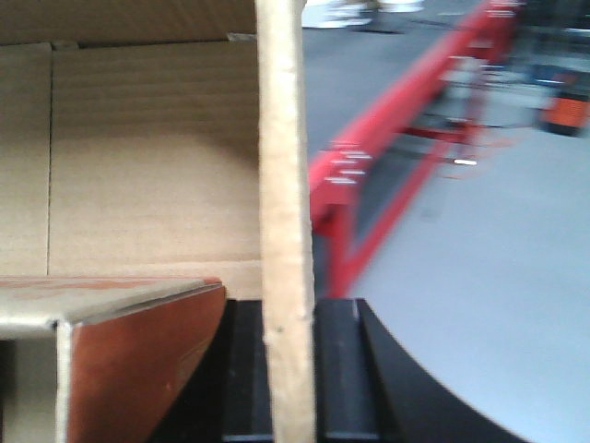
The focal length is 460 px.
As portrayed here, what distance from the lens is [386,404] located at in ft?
0.23

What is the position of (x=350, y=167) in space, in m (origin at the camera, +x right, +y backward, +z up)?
(0.117, -0.941, 0.080)

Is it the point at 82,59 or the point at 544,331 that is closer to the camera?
the point at 82,59

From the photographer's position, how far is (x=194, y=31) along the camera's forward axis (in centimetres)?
25.5

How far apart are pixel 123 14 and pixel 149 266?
0.453ft

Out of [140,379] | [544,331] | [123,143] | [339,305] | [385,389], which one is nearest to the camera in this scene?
[385,389]

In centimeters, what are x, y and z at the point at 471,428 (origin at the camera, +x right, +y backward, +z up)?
(2.5, -6.4, -3.1)

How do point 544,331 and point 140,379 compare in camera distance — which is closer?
point 140,379

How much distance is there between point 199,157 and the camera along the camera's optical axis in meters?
0.28

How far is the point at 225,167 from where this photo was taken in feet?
0.91

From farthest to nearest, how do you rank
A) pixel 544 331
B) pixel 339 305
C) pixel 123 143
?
1. pixel 544 331
2. pixel 123 143
3. pixel 339 305

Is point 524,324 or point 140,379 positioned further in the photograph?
point 524,324

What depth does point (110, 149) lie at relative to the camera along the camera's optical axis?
277mm

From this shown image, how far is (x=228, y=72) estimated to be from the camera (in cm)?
27.3

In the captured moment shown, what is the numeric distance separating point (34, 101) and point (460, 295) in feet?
3.47

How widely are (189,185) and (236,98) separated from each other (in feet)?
0.20

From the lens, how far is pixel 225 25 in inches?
9.51

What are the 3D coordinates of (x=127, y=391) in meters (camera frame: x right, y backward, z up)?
(-0.051, -0.141, -0.057)

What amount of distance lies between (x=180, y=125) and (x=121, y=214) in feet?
0.21

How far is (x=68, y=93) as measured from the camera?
286 mm

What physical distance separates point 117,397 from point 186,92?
0.19 m

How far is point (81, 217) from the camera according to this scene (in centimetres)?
27.2

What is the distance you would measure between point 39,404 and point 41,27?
0.21 metres
